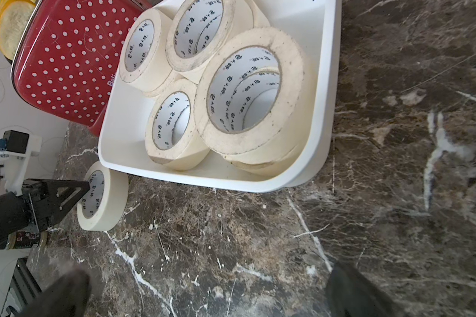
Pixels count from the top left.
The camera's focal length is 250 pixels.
(1) If I put my fingers on the right side of the top art tape roll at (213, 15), from the camera's view, are they between the top art tape roll and the red dotted toaster?
Solution: No
(2) With x increasing toward the image's left edge, which of the red dotted toaster or the top art tape roll has the larger x?
Solution: The red dotted toaster
